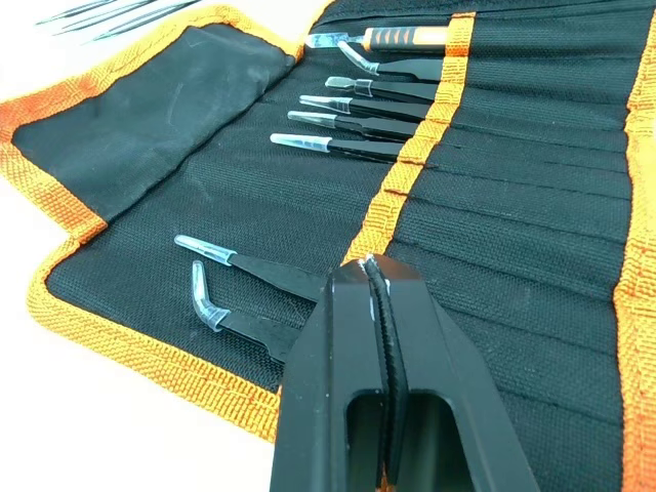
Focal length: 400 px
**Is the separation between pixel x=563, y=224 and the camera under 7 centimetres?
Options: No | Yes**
No

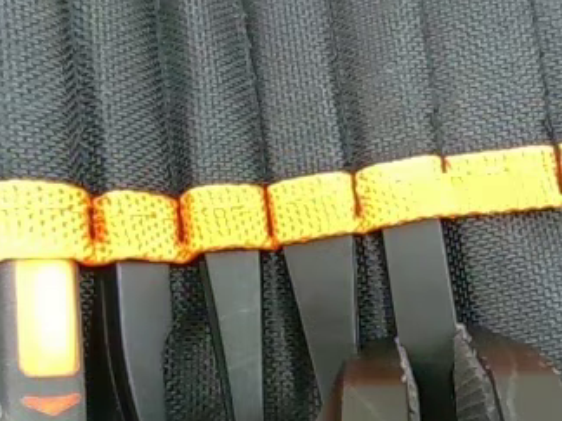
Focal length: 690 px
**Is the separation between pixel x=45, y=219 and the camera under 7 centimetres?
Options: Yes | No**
No

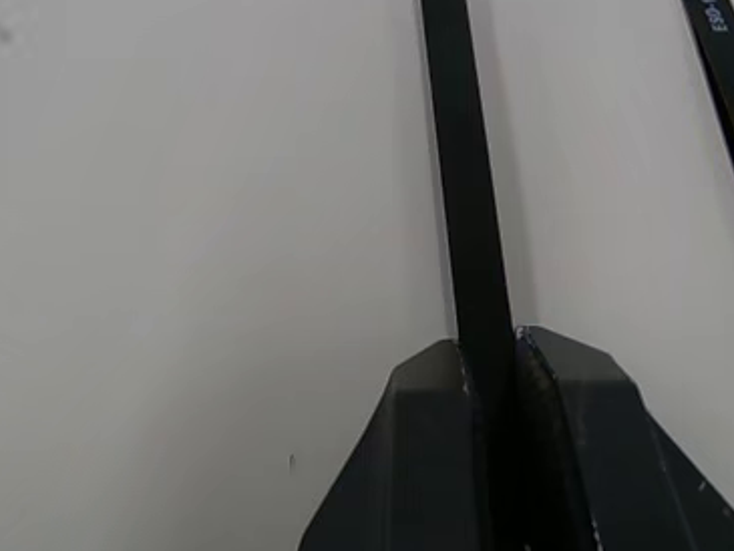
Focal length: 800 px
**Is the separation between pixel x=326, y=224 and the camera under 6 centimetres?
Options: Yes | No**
No

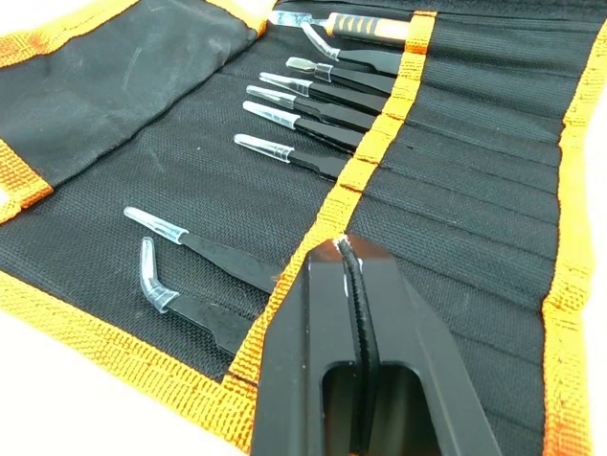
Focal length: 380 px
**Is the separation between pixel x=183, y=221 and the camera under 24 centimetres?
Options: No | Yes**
Yes

